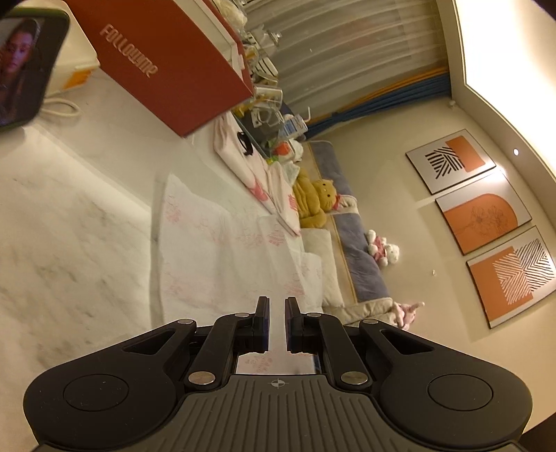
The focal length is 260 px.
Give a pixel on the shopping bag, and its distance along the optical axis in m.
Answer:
[209, 257], 0.269 m

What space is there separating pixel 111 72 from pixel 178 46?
3.08 inches

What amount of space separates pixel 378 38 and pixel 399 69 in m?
0.407

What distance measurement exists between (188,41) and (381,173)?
214.9 centimetres

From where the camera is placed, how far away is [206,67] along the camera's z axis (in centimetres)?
21.9

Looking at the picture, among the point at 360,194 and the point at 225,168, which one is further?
the point at 360,194

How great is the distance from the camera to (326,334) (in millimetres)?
85

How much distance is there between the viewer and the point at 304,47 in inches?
68.61

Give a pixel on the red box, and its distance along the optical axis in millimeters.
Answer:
(167,66), 206 millimeters

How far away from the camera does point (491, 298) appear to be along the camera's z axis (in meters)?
1.269

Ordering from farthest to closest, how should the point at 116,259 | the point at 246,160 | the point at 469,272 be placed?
the point at 469,272
the point at 246,160
the point at 116,259

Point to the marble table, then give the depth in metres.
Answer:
[63,243], 0.122 metres

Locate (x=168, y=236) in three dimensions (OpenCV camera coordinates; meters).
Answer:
(-0.099, -0.004, 0.223)

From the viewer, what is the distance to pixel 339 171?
80.03 inches

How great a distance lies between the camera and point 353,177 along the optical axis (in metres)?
2.164

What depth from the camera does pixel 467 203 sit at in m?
1.587

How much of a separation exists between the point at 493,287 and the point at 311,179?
1.572 metres

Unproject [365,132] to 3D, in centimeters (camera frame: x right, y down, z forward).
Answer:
(86.8, -107.2, 231.1)

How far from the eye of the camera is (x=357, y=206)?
203.5 cm

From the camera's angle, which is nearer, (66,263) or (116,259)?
(66,263)
